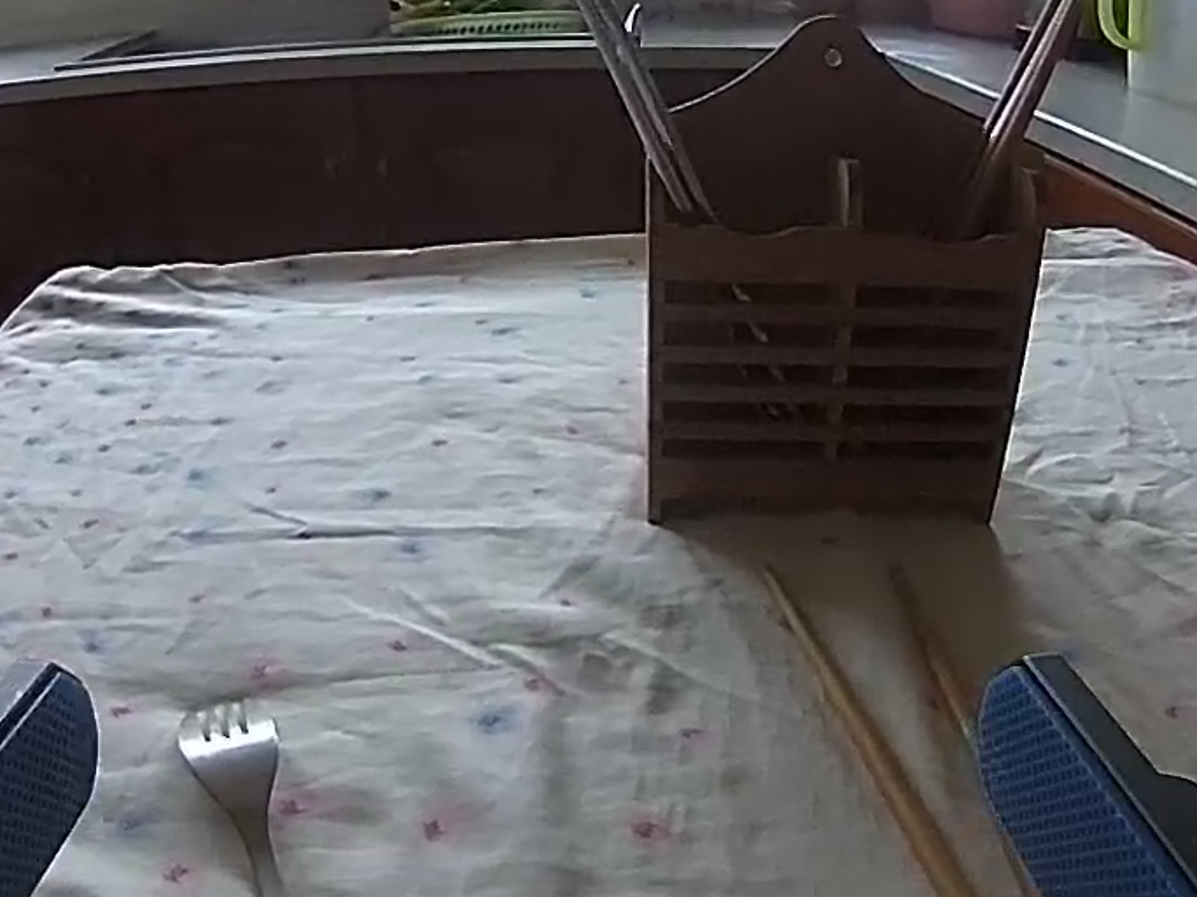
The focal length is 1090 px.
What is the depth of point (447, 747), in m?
0.297
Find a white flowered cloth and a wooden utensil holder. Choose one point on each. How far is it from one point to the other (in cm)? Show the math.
White flowered cloth: pixel (403, 535), depth: about 40.2 cm
Wooden utensil holder: pixel (839, 361), depth: about 38.5 cm
Difference in the image plane: about 17.3 cm
Depth difference = 40.2 - 38.5 = 1.7 cm
Straight-line distance = sqrt(difference in the image plane^2 + depth difference^2) = sqrt(17.3^2 + 1.7^2) = 17.4 cm
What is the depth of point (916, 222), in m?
0.412
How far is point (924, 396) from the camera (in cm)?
38.7
